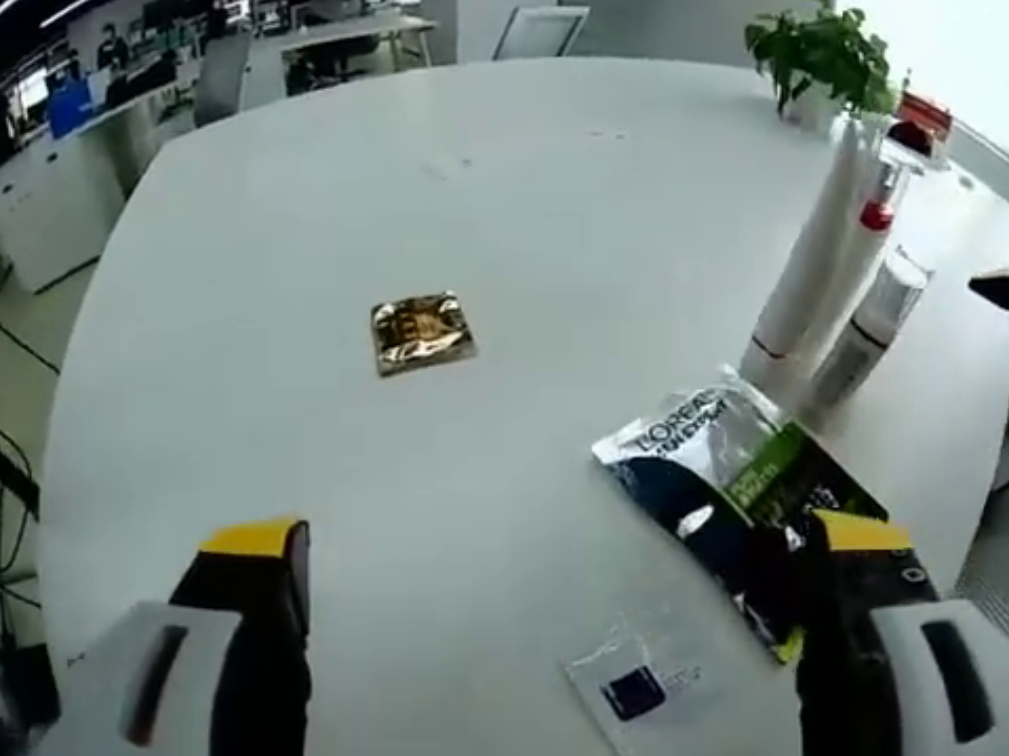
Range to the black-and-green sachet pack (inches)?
Estimated at 8.6 inches.
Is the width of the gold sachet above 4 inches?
no
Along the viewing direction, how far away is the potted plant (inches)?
That's 26.5 inches.
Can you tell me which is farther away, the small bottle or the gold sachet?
The gold sachet is farther.
